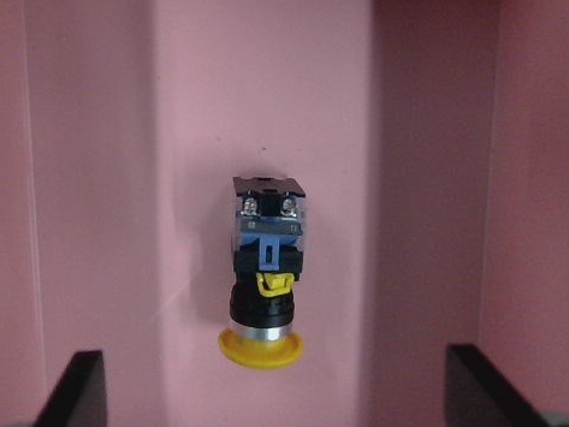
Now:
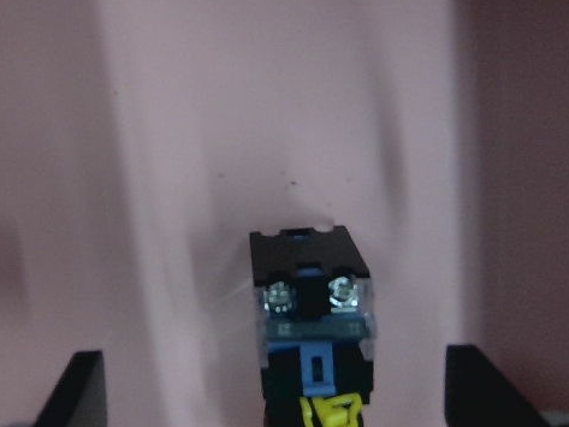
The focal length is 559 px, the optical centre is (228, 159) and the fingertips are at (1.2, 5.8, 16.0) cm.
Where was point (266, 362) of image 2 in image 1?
[238, 247]
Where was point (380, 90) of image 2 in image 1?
[323, 95]
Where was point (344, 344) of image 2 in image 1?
[286, 239]
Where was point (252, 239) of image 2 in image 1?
[234, 180]
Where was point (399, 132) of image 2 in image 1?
[333, 122]
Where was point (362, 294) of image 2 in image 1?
[300, 208]
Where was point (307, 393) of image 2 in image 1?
[261, 269]
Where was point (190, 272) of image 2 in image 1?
[191, 202]
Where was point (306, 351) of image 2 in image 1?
[263, 242]
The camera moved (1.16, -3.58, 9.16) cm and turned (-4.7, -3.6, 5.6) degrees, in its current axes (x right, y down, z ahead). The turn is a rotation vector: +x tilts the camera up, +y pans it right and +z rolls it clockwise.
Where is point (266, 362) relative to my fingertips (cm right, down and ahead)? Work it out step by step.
Same point in image 1: (238, 247)
Lens distortion: small
With the camera's turn undone = (238, 247) rotated by (4.7, 3.6, -5.6) degrees = (279, 198)
Shift in y = 198 - 362 = -164 px
Pixels from centre = 198 - 159 = 39 px
Depth = (focal length × move down - pixels from centre × move ahead) / shift = (559 × (-3.58) - 39 × 9.16) / (-164) = (-2001.22 - 357.24) / (-164) = -2358.46 / (-164) = 14.4 cm
Right of the camera = (x - centre x) × depth / focal length = (266 - 228) × 14.4 / 559 = 1.0 cm
Down from the camera = (y - centre y) × depth / focal length = (362 - 159) × 14.4 / 559 = 5.2 cm
From the fingertips = (right, down, depth) - fingertips = (1.0, 5.2, 14.4) - (1.2, 5.8, 16.0) = (-0.2, -0.6, -1.6) cm
Would the fingertips close on that exact spot? yes
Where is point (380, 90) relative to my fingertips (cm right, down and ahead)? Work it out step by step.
Same point in image 1: (323, 95)
Lens distortion: small
With the camera's turn undone = (323, 95) rotated by (4.7, 3.6, -5.6) degrees = (352, 36)
Shift in y = 36 - 90 = -54 px
Pixels from centre = 36 - 159 = -123 px
Depth = (focal length × move down - pixels from centre × move ahead) / shift = (559 × (-3.58) - (-123) × 9.16) / (-54) = (-2001.22 - (-1126.68)) / (-54) = -874.54 / (-54) = 16.2 cm
Right of the camera = (x - centre x) × depth / focal length = (380 - 228) × 16.2 / 559 = 4.4 cm
Down from the camera = (y - centre y) × depth / focal length = (90 - 159) × 16.2 / 559 = -2.0 cm
From the fingertips = (right, down, depth) - fingertips = (4.4, -2.0, 16.2) - (1.2, 5.8, 16.0) = (3.2, -7.8, 0.2) cm
Would the fingertips close on that exact spot? no
